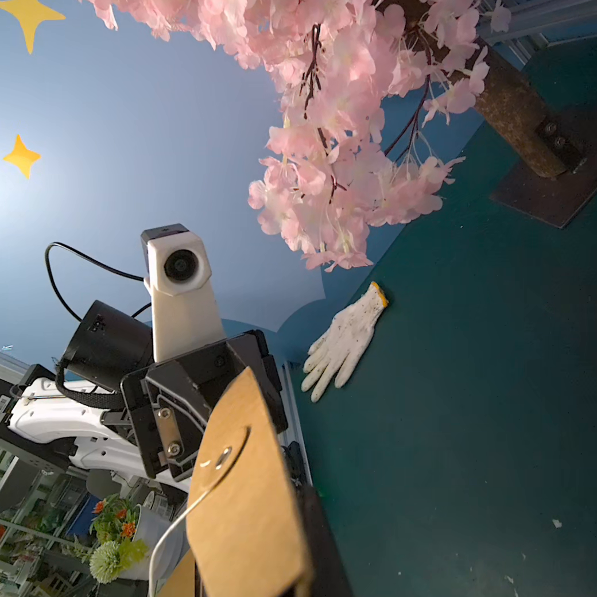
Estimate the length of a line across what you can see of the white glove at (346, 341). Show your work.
Real size ≈ 22.9 cm
Endpoints: (306, 391), (384, 295)
Size in pixels = √((384 - 306)² + (391 - 295)²) = 124 px
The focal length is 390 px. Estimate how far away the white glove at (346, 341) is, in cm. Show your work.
Depth = focal length × real size / size in pixels = 390 × 22.9 / 124 = 72.0 cm
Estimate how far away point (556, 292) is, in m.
0.41
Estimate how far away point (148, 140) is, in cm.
68.0
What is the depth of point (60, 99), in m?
0.64
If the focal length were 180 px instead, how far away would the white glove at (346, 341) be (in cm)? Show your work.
Depth = focal length × real size / size in pixels = 180 × 22.9 / 124 = 33.2 cm
